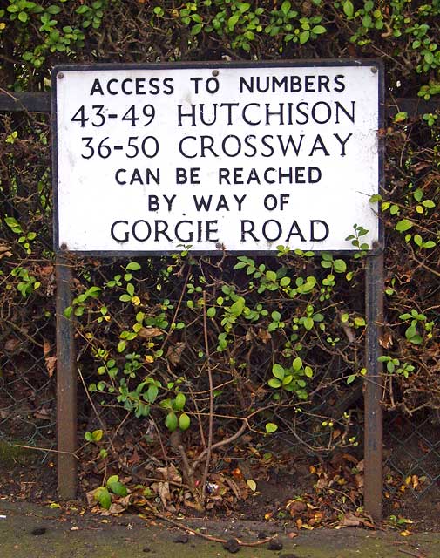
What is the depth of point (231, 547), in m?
3.060
